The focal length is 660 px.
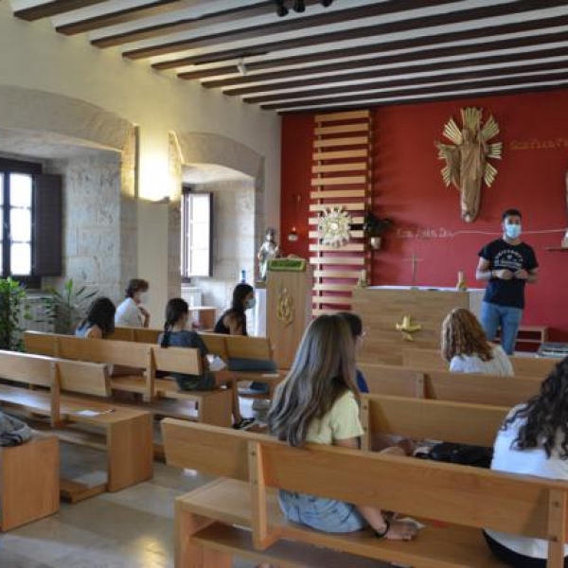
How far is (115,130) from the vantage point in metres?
7.46

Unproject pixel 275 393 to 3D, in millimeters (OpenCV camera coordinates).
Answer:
(-28, 385, 2314)

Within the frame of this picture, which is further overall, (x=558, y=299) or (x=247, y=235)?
(x=247, y=235)

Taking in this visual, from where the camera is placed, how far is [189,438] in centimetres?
230

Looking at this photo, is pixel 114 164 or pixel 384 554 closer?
pixel 384 554

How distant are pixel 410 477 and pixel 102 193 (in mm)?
6755

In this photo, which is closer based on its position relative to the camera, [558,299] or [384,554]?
[384,554]

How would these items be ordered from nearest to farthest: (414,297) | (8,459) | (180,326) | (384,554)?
1. (384,554)
2. (8,459)
3. (180,326)
4. (414,297)

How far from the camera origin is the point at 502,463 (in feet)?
6.44

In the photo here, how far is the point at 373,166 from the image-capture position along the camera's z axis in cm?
982

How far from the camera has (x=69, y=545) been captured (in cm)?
307

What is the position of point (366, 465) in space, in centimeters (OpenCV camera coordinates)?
(24, 52, 190)

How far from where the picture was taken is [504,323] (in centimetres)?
574

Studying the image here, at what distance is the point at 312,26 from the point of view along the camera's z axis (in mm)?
6355

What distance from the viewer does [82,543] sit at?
3090mm

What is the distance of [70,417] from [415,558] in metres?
2.70

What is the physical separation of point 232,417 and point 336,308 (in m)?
5.41

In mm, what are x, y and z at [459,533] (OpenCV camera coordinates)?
(578, 821, 2162)

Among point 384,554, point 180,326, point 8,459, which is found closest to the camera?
point 384,554

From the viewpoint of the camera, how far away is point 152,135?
8.03 metres

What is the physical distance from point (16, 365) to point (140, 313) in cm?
249

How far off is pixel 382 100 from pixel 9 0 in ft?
16.6

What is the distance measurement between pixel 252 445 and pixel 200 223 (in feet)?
28.6
